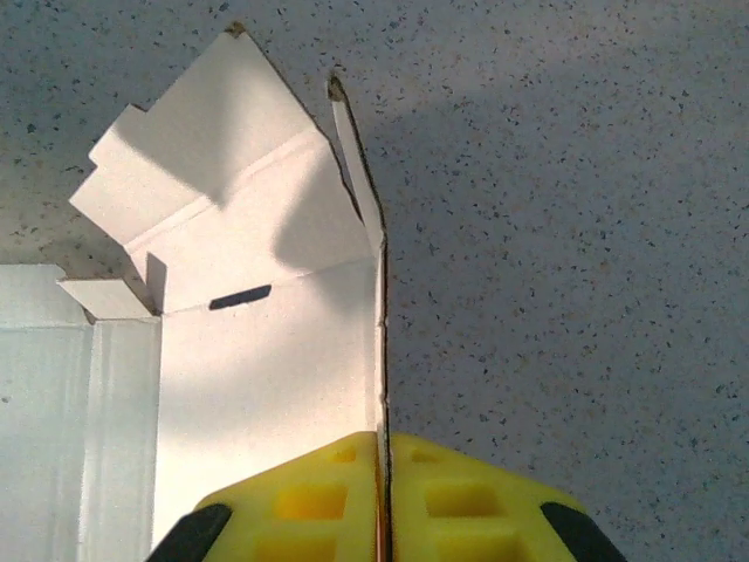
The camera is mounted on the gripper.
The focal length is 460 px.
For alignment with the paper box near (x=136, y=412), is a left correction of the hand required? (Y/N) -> Y.
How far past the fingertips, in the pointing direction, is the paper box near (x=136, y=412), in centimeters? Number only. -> 7.6
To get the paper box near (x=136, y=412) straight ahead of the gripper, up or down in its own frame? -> down
